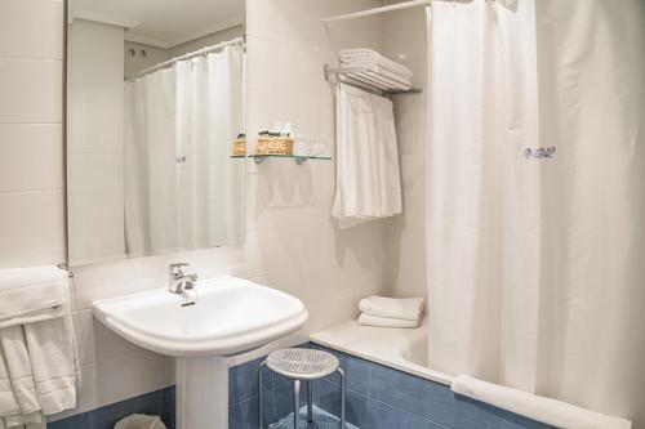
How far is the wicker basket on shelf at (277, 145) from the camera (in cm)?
193.0
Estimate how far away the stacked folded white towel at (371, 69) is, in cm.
231.1
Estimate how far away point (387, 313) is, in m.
2.516
